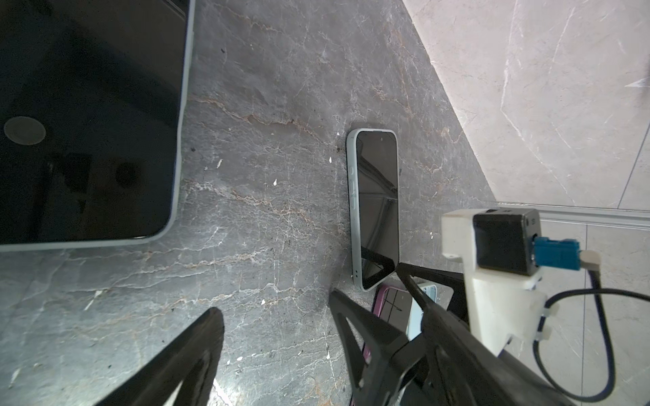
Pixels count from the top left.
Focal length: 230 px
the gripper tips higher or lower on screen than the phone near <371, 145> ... lower
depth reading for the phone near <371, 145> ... 220mm
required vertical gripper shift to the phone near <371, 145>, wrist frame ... 27mm up
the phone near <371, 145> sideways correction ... 48mm to the right
